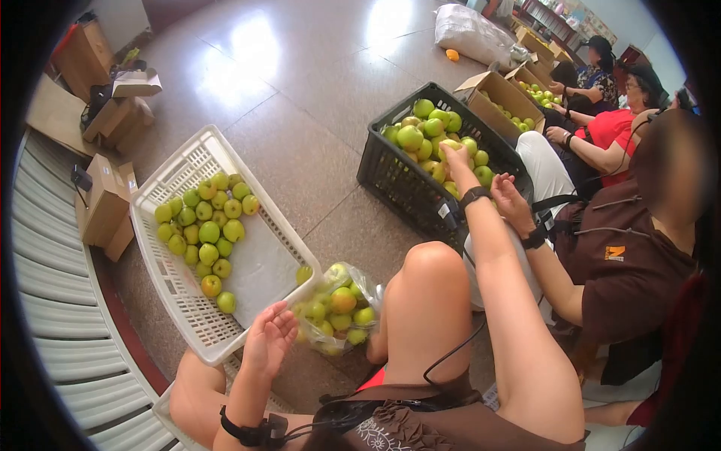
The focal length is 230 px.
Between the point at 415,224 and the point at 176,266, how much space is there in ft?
2.572

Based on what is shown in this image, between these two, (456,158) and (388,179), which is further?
(388,179)

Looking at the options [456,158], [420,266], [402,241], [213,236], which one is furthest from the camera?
[402,241]

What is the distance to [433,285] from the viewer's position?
0.319 metres

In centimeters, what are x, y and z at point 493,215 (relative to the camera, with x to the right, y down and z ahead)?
(21.0, -0.3, 33.1)

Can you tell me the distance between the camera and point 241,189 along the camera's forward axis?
0.681 m

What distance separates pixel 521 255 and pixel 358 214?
1.731 feet

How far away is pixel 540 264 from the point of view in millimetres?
345

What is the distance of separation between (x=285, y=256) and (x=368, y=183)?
1.210 feet

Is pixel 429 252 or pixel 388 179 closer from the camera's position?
pixel 429 252

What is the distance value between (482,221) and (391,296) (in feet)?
0.621

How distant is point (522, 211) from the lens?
0.361m

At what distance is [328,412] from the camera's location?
11.83 inches

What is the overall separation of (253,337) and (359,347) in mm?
479

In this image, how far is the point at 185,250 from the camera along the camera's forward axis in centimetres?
54.4

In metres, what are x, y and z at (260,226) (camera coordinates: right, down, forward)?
(-0.336, 0.029, 0.707)

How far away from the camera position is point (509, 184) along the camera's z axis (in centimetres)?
37.1

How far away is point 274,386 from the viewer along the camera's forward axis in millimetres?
568

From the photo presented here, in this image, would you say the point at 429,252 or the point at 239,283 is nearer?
the point at 429,252

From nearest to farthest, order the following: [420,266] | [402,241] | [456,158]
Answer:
[420,266] < [456,158] < [402,241]

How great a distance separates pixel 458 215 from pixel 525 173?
46.6 centimetres

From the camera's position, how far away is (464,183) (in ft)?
1.370

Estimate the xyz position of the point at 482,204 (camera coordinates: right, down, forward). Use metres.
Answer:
(0.202, -0.023, 0.355)
